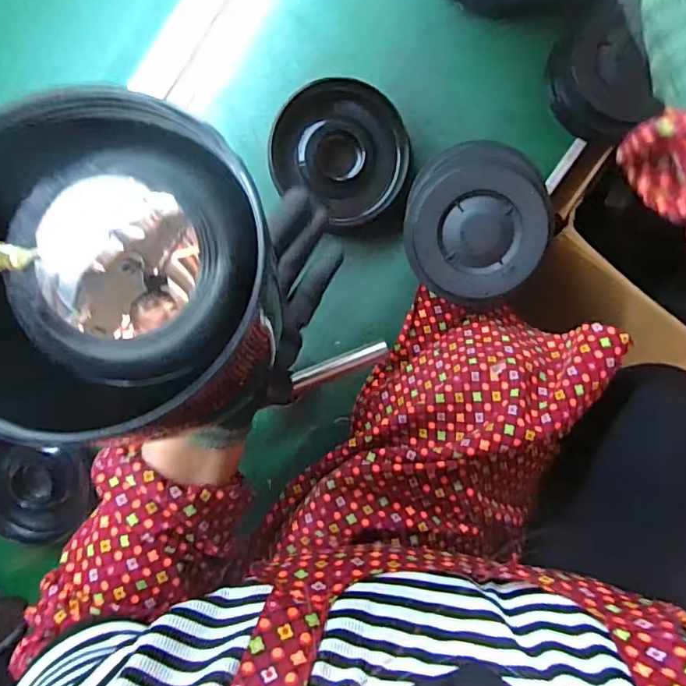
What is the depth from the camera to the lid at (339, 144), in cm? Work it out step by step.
Edge pixels: (338, 77), (337, 231)
True size parallel to the image plane ≈ 13.9 cm
Size in pixels = sqrt((338 - 337)^2 + (231 - 77)^2) = 154 px
Focal length ≈ 520 px
Depth = focal length * true size / size in pixels = 520 * 13.9 / 154 = 46.9 cm
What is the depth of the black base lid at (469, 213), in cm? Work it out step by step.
Edge pixels: (479, 140), (479, 307)
True size parallel to the image plane ≈ 14.1 cm
Size in pixels = 307 - 140 = 167 px
Depth = focal length * true size / size in pixels = 520 * 14.1 / 167 = 43.9 cm
